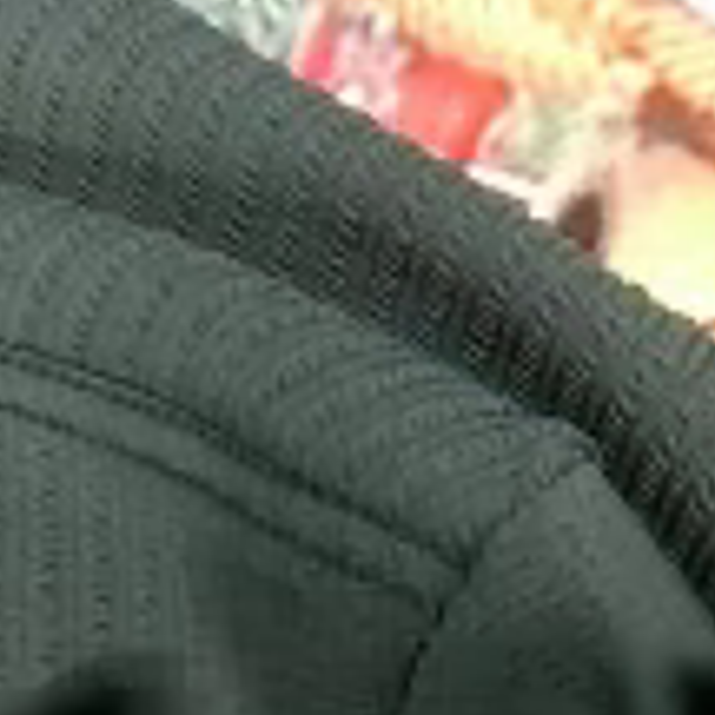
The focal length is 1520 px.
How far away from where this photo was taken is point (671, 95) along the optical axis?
0.185 m

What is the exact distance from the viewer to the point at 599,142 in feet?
0.612

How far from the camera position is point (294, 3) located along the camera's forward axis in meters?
0.199

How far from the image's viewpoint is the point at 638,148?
0.185m

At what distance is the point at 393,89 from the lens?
7.67 inches

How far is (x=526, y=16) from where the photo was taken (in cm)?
19.0

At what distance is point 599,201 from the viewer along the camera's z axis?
7.33 inches

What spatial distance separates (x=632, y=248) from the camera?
18.5cm

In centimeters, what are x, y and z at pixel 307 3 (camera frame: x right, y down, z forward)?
(-0.6, -4.4, 19.9)

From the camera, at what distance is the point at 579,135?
0.615 feet
